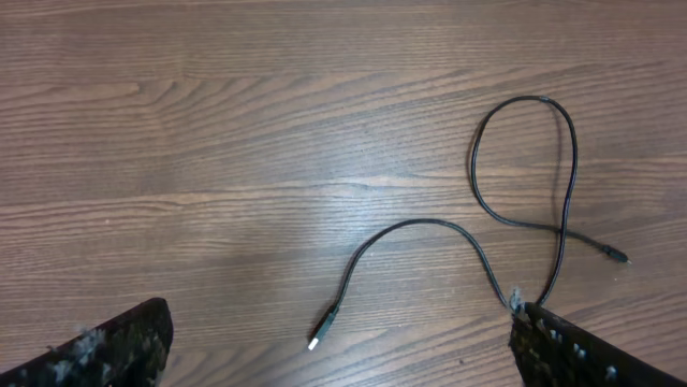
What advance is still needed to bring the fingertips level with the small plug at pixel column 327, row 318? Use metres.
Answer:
0.194 m
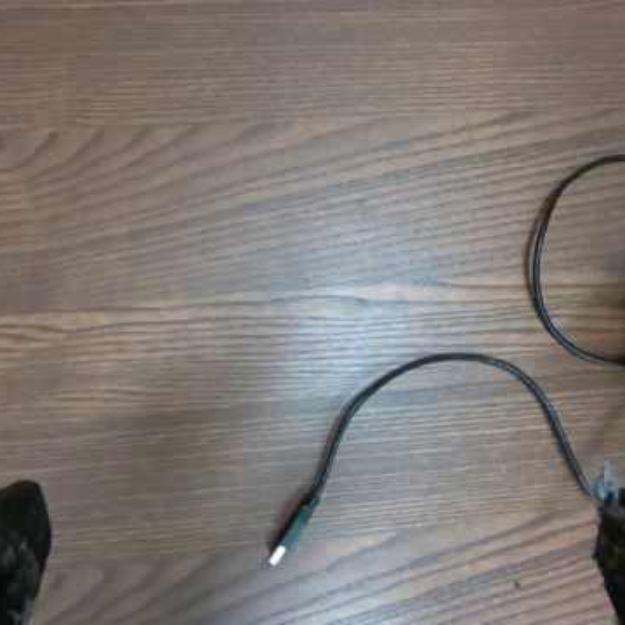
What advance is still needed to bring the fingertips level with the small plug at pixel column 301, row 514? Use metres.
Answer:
0.194 m
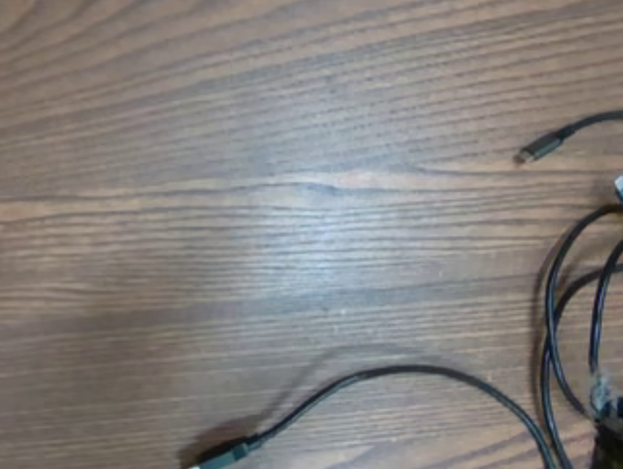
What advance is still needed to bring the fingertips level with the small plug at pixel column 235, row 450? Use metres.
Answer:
0.183 m
